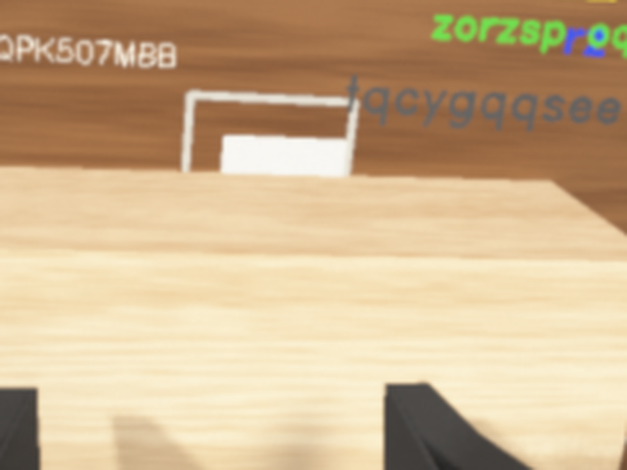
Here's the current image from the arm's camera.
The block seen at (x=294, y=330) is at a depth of 188 mm.
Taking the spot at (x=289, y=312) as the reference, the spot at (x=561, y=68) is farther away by 48 mm.
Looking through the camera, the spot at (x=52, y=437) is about 186 mm away.
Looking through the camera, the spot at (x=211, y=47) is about 217 mm away.
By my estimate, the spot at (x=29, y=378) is 181 mm from the camera.
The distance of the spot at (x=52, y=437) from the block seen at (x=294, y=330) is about 48 mm.
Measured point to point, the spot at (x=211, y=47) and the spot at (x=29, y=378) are 79 mm apart.
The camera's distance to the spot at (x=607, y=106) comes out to 240 mm.
